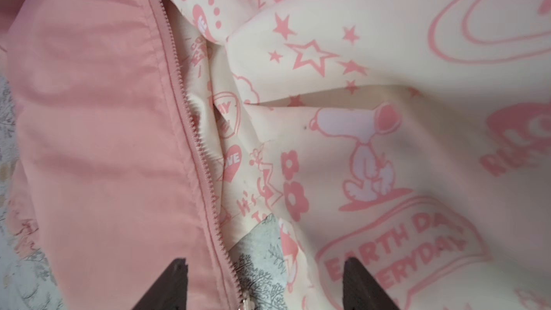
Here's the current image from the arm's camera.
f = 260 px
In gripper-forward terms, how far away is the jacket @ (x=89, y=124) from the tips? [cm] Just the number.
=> 15.0
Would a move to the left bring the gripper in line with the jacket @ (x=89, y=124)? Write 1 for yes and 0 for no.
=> 1
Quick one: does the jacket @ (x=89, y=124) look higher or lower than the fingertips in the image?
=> higher
